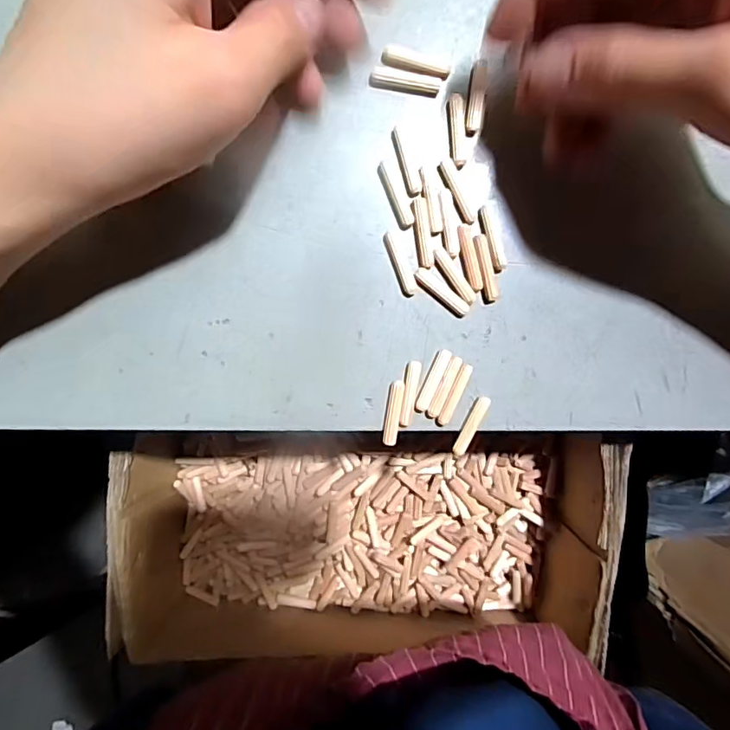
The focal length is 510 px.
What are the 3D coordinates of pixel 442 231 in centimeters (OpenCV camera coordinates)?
(3.4, -5.9, 22.6)

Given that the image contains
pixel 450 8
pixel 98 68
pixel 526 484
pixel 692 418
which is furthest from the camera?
pixel 526 484

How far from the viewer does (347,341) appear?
23.2 cm

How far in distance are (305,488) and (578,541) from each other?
0.607ft

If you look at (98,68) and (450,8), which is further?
(450,8)

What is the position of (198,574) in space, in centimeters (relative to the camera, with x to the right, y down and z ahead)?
(-12.8, 16.1, 39.2)

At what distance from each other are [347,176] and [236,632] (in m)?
0.314

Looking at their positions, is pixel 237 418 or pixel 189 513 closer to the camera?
pixel 237 418

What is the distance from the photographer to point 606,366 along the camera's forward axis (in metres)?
0.240

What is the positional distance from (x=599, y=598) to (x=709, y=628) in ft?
1.194

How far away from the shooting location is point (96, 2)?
0.135 meters

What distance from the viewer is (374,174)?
0.224 meters

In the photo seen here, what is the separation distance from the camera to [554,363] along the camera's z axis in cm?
23.8

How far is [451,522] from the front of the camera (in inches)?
14.17

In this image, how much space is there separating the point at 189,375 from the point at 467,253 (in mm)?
135

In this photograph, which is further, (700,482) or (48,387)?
(700,482)

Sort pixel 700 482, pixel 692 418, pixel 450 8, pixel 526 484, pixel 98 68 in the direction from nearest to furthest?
pixel 98 68, pixel 450 8, pixel 692 418, pixel 526 484, pixel 700 482

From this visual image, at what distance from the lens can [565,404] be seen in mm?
241

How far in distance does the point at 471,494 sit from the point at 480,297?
0.551ft

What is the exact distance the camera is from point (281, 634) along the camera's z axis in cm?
36.1

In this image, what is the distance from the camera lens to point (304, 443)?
13.81 inches

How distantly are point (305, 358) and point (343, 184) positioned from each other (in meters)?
0.078

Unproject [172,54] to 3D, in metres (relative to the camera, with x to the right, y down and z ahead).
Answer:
(-0.053, -0.086, 0.143)
